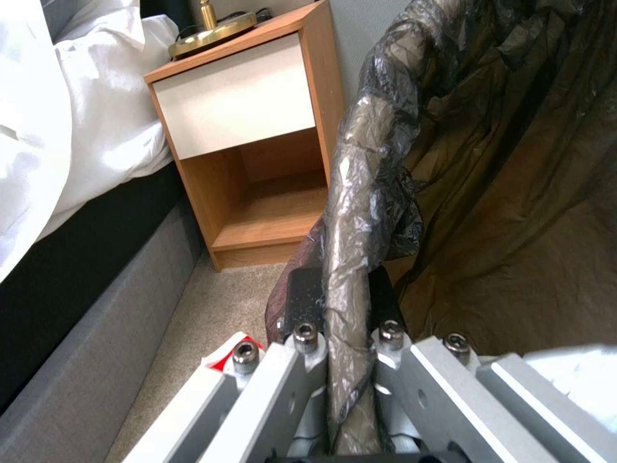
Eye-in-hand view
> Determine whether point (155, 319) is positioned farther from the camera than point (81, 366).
Yes
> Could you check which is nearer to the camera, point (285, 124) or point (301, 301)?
Point (301, 301)
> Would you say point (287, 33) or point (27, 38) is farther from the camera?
Point (287, 33)
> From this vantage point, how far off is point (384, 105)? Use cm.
11.8 centimeters
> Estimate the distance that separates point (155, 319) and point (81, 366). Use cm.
17.6 centimeters
